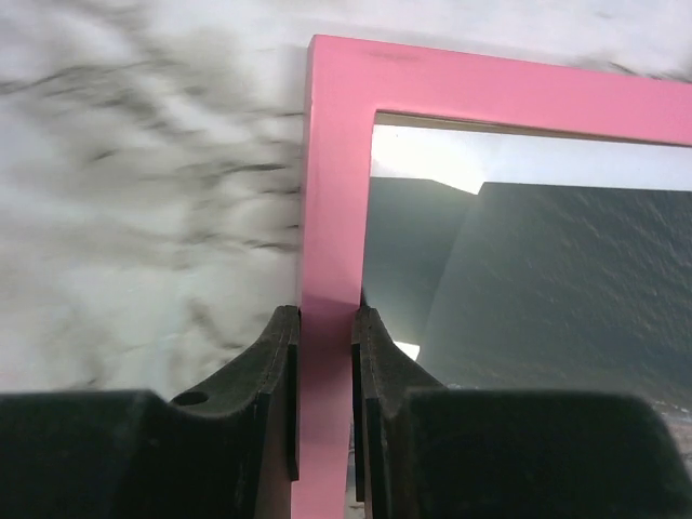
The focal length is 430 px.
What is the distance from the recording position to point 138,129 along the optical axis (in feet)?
0.449

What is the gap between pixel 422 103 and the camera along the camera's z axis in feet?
0.467

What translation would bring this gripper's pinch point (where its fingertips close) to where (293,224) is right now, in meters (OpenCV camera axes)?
(-0.014, -0.033, 0.005)

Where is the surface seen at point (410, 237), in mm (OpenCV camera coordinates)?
(23, -9, 157)

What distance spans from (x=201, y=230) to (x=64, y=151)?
0.049 m

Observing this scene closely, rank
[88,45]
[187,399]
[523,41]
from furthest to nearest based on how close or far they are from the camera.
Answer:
[523,41] > [88,45] > [187,399]

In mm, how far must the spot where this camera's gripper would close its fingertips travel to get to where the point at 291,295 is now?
20

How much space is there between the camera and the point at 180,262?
14.9 centimetres

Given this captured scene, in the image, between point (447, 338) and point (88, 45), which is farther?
point (447, 338)

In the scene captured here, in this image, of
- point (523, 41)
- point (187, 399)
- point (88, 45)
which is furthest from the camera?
point (523, 41)

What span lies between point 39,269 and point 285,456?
105 mm

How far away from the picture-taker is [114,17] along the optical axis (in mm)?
129

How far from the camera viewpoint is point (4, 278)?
140 mm

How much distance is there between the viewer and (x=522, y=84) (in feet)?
0.482

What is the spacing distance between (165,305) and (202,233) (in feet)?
0.097

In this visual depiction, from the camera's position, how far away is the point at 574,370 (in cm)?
18.2

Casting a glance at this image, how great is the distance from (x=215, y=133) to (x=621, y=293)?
0.175m

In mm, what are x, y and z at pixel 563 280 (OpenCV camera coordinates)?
(87, 8, 171)

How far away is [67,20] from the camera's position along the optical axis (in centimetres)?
12.7

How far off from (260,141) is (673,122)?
152mm

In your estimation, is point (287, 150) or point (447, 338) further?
point (447, 338)

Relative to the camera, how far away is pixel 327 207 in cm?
14.2

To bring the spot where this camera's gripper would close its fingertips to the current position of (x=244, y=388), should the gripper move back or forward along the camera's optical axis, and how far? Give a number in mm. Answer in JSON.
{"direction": "back", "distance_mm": 70}

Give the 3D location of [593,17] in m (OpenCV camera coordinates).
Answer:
(0.091, -0.091, 0.157)

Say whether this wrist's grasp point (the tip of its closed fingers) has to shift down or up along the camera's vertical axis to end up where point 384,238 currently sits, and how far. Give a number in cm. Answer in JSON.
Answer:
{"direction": "up", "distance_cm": 2.8}

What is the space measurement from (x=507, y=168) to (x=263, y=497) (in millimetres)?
134
